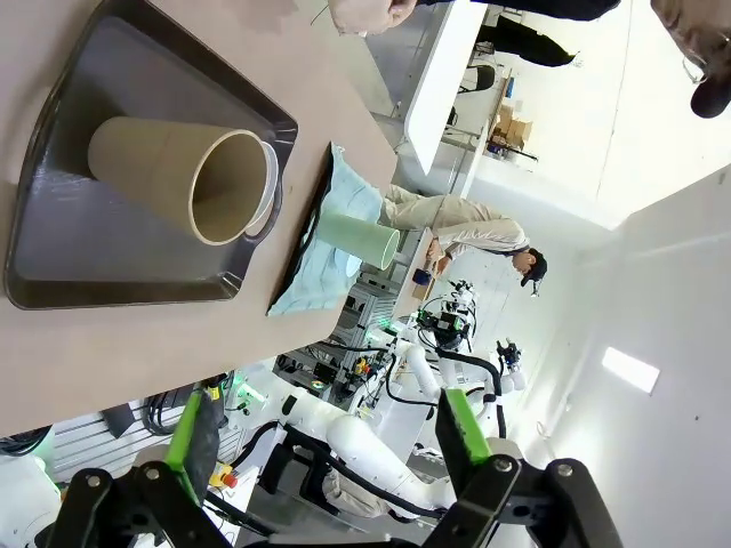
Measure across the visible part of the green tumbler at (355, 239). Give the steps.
Physical size ≈ 7.3 cm
Endpoints: (351, 254), (362, 220)
Apparent size = √((362 - 351)² + (254 - 220)²) = 36 px
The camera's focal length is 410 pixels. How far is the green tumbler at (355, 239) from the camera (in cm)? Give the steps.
Distance from the camera = focal length · physical size / apparent size = 410 · 7.3 / 36 = 83.1 cm
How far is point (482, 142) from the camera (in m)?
3.807
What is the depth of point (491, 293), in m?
5.138
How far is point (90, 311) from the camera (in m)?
0.387
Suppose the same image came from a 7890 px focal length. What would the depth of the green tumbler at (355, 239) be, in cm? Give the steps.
Distance from the camera = focal length · physical size / apparent size = 7890 · 7.3 / 36 = 1599.9 cm
